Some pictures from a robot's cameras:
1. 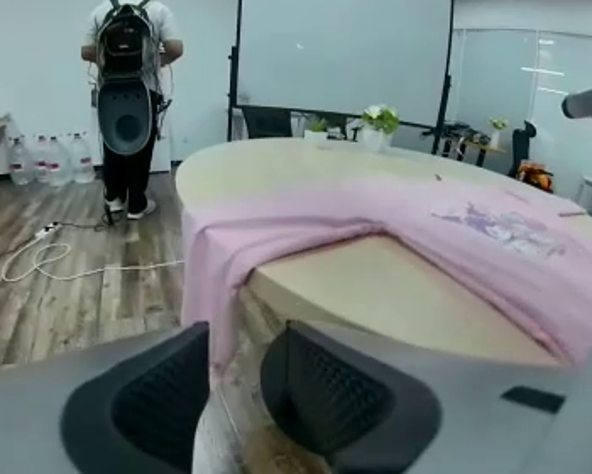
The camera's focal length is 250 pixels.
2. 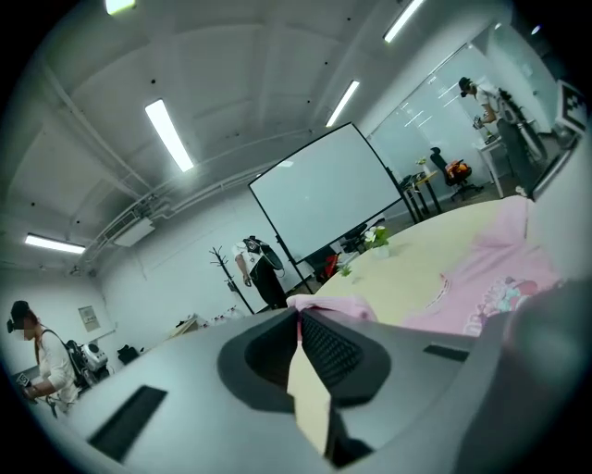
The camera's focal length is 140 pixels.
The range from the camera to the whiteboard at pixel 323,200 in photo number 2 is one hundred nineteen centimetres.
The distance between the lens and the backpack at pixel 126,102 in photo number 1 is one hundred ten centimetres.
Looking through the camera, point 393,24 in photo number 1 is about one hundred seven centimetres away.
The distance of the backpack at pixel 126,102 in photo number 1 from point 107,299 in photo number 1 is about one hundred eight centimetres.
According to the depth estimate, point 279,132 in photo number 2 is three hundred twenty-seven centimetres from the camera.
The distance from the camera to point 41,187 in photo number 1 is one hundred eighty-one centimetres.
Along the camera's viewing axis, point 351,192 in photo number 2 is one hundred sixteen centimetres out.
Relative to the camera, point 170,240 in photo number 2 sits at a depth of two hundred fifty-four centimetres.
